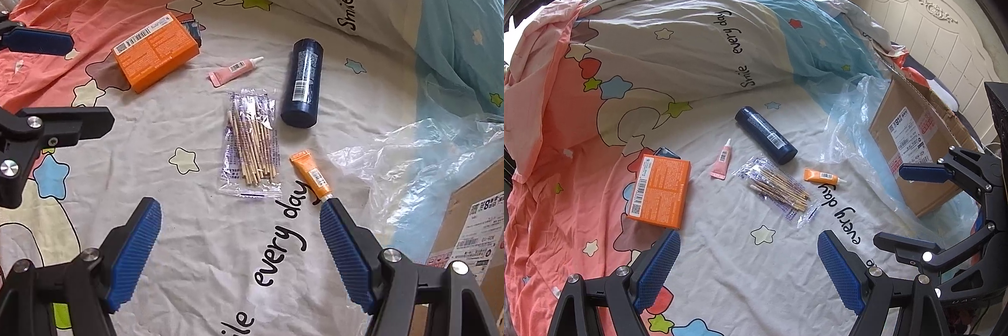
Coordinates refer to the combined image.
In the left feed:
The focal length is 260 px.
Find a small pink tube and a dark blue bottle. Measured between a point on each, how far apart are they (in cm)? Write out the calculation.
Small pink tube: pixel (234, 70), depth ~ 32.7 cm
Dark blue bottle: pixel (302, 82), depth ~ 29.8 cm
Gap in the image plane ~ 8.3 cm
Depth gap = 32.7 - 29.8 = 2.9 cm
Distance = sqrt(gap in the image plane**2 + depth gap**2) = sqrt(8.3**2 + 2.9**2) = 8.8 cm
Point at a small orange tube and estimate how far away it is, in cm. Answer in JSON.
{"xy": [312, 174], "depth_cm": 25.9}
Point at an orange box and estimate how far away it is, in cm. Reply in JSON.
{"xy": [154, 51], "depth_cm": 30.9}
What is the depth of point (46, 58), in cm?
33.5
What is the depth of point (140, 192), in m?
0.252
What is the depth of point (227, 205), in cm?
25.1
